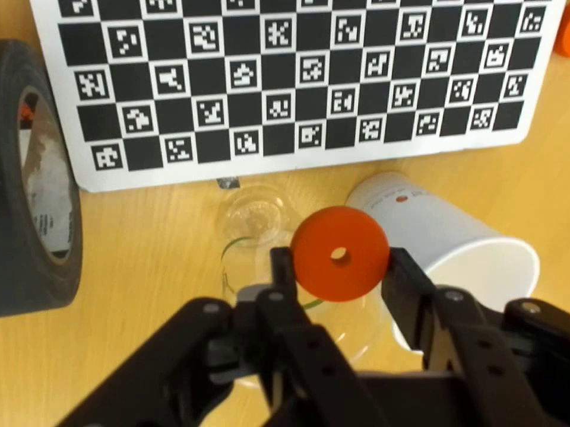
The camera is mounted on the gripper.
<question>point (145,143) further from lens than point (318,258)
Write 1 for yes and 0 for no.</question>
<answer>1</answer>
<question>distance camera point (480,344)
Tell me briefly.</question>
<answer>I'd estimate 99 mm.</answer>
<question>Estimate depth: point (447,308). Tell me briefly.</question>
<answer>About 122 mm.</answer>
